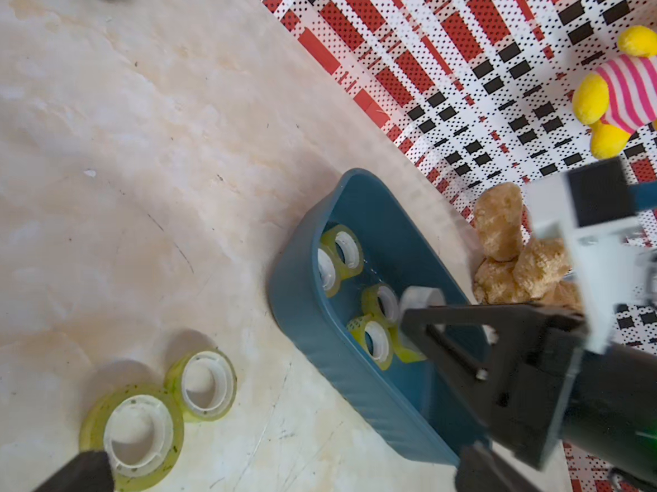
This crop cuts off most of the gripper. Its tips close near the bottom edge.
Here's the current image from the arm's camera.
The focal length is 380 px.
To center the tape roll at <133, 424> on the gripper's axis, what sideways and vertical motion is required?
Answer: It's 80 mm to the left and 81 mm down in the gripper's frame.
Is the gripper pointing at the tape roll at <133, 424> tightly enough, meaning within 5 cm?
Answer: nope
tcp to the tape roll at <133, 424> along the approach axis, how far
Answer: Looks like 82 mm.
